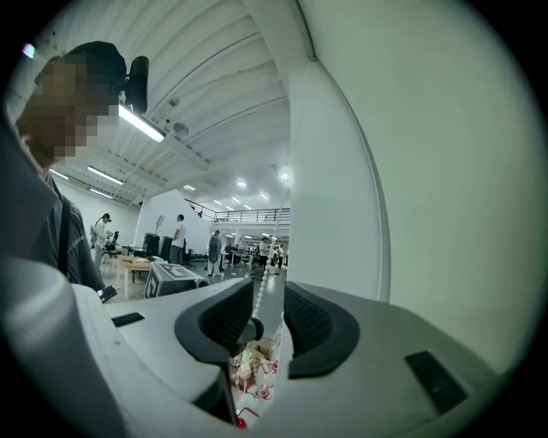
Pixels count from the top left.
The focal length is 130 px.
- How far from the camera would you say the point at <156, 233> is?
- around 3.480 meters
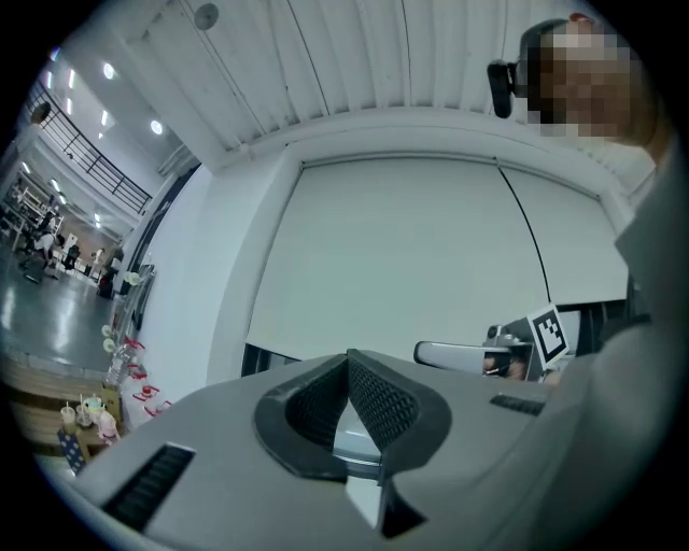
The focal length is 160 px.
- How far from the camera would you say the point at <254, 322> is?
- around 0.845 meters
